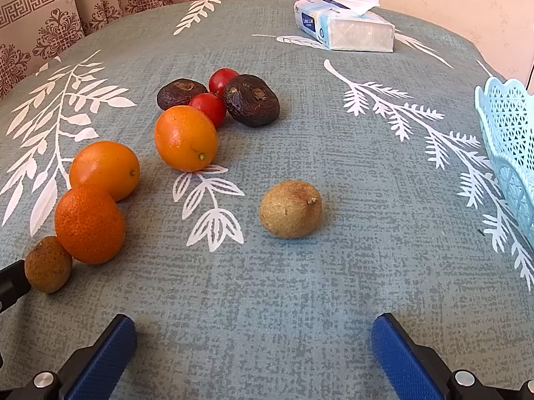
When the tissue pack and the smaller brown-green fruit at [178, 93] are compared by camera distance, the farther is the tissue pack.
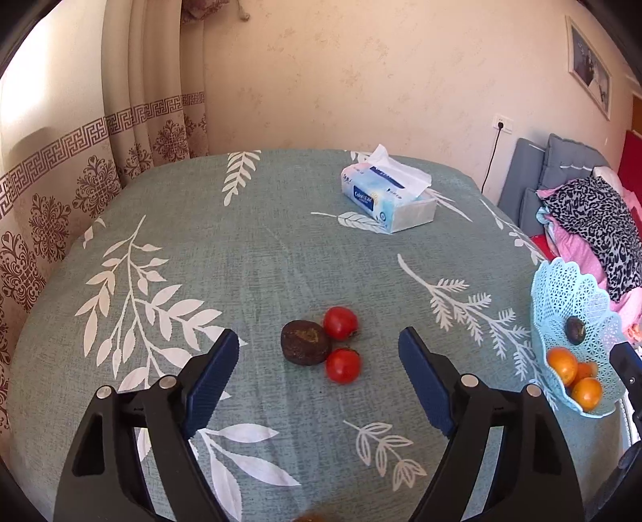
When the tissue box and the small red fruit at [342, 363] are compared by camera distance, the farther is the tissue box.
